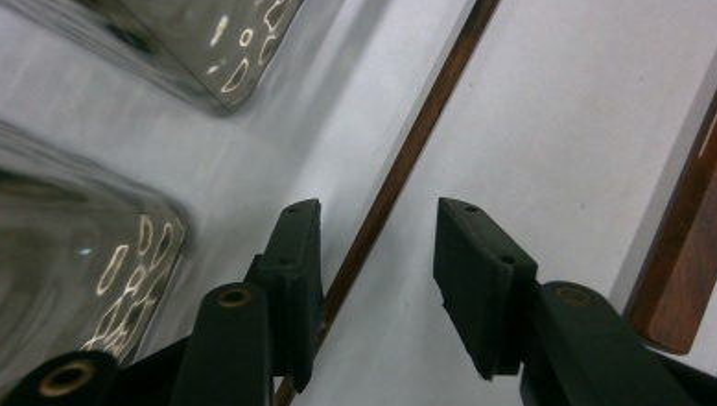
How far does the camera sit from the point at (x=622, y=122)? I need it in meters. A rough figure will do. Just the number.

0.13

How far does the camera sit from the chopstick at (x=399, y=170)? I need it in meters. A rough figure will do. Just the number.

0.12

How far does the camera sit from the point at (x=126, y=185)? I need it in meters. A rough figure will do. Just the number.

0.11

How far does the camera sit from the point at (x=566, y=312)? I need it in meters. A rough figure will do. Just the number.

0.06

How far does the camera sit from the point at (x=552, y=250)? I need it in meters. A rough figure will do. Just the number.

0.13

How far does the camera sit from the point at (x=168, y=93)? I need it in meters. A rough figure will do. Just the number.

0.12

